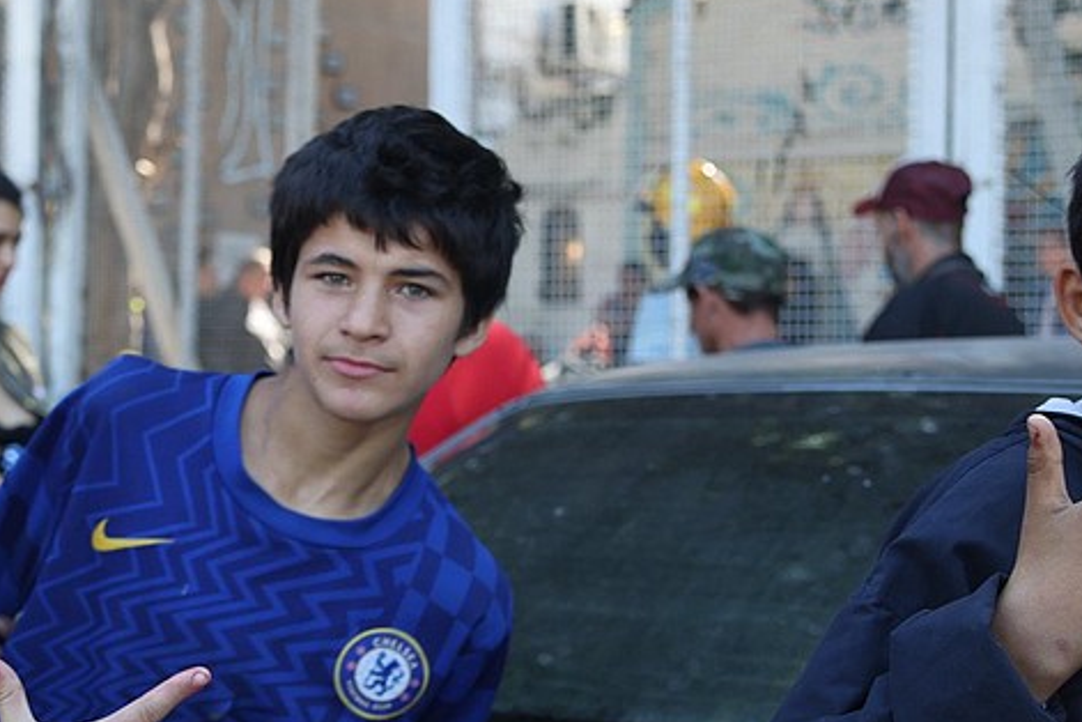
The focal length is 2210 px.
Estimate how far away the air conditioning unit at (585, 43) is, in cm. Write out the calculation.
Edge pixels: (537, 40), (625, 40)
True span ≈ 29.4 cm
Span in the image = 625 - 537 = 88 px
Distance = focal length · true span / span in the image = 2210 · 29.4 / 88 = 738.3 cm
